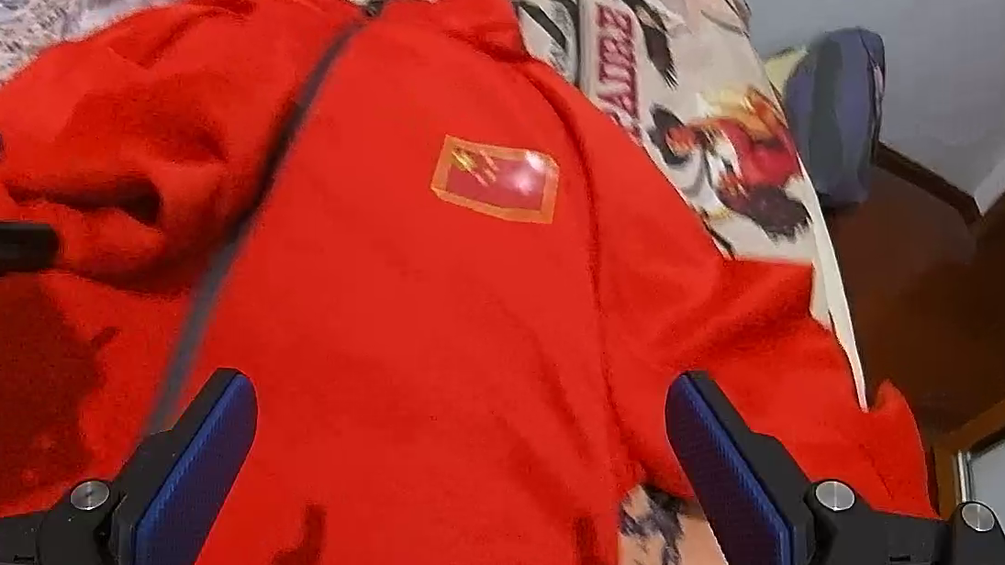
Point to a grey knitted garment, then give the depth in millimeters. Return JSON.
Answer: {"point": null, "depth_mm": null}
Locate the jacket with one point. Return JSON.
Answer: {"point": [437, 338]}
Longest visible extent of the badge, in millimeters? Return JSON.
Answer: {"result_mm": 64}
